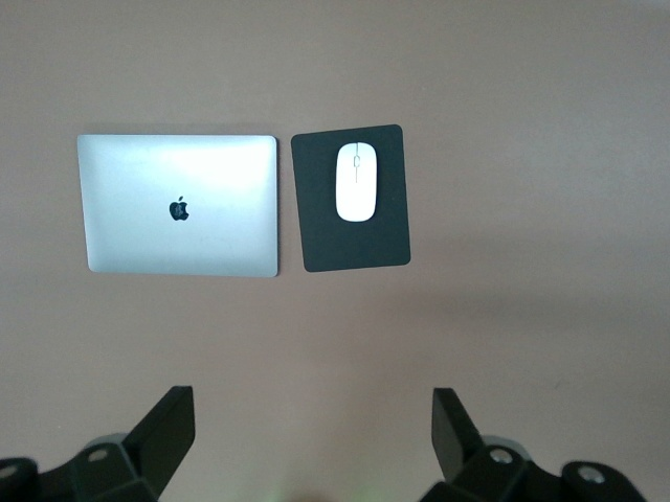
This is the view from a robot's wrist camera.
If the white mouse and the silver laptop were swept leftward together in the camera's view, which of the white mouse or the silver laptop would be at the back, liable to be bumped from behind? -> the white mouse
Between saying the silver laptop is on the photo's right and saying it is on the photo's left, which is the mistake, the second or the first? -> the first
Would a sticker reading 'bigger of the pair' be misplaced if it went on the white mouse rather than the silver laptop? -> yes
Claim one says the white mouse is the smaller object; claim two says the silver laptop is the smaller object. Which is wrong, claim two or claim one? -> claim two
